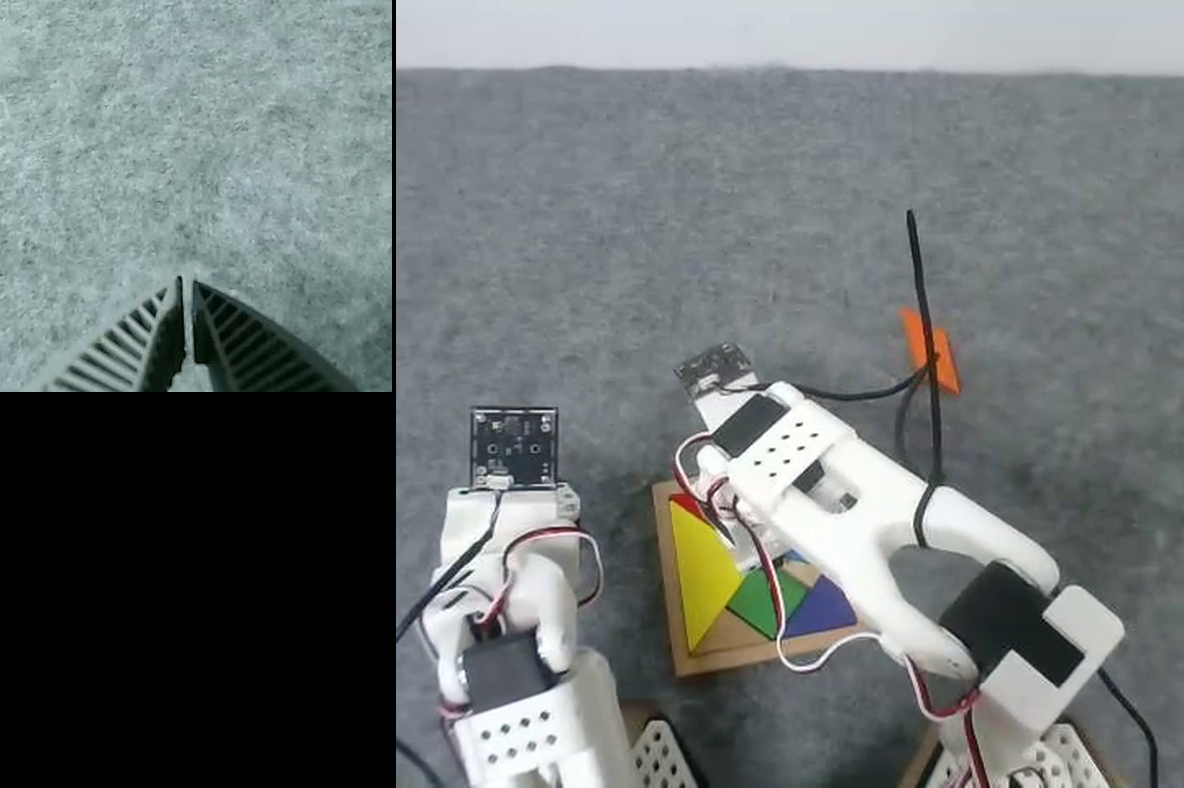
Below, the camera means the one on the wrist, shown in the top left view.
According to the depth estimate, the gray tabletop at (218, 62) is 21 cm from the camera.
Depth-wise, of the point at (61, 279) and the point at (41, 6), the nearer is the point at (61, 279).
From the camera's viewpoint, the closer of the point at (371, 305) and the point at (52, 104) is the point at (371, 305).
